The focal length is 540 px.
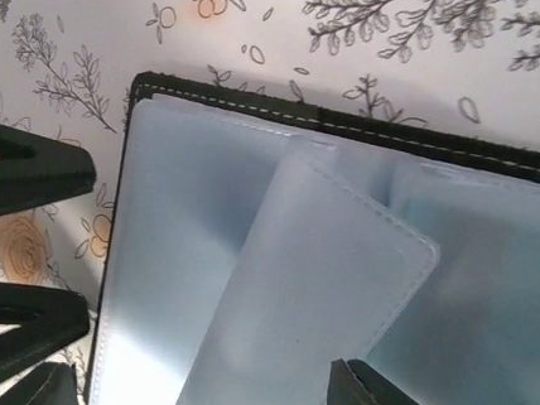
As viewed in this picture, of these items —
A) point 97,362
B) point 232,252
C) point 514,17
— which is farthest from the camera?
point 97,362

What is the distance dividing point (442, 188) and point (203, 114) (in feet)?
0.182

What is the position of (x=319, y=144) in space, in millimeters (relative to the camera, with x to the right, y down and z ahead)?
(10, -12, 114)

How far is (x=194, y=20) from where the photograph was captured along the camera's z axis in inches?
5.49

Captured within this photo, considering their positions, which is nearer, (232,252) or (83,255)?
(232,252)

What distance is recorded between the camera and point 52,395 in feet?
0.257

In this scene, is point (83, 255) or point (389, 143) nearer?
point (389, 143)

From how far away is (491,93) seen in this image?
10.9cm

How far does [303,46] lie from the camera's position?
12.6 centimetres

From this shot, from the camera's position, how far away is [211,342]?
0.375ft

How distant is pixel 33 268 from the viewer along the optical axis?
0.178 metres

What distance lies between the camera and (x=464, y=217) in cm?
11.1

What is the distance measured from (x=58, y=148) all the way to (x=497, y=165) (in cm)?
10.0

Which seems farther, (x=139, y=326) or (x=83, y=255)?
(x=83, y=255)

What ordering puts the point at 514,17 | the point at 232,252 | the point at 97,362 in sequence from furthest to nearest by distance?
the point at 97,362 → the point at 232,252 → the point at 514,17

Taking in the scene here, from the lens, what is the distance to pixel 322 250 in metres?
0.106

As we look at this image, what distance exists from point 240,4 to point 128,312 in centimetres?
8.6

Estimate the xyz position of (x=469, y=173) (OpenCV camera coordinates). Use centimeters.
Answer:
(3.8, -0.6, 11.1)

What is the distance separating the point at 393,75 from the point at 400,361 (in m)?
0.060

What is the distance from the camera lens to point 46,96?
16.9cm

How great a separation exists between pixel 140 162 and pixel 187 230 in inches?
0.85

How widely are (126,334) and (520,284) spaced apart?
3.78 inches

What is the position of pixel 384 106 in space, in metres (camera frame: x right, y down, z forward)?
(0.024, -0.020, 0.119)
